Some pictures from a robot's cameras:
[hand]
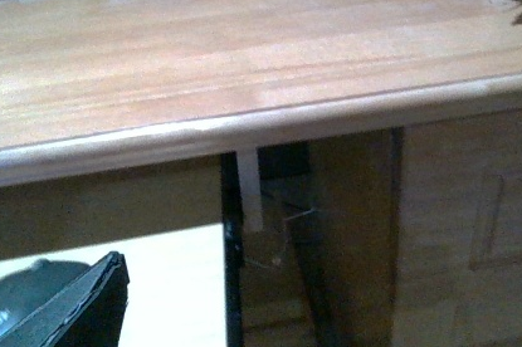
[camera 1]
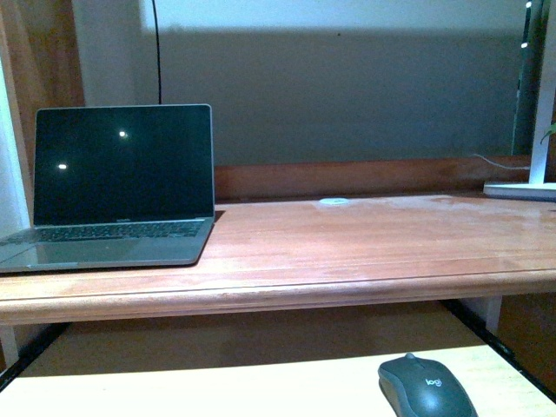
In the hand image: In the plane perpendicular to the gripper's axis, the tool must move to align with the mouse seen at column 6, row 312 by 14 centimetres left and 11 centimetres down.
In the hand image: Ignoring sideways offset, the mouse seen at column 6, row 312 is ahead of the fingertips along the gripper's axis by 9 centimetres.
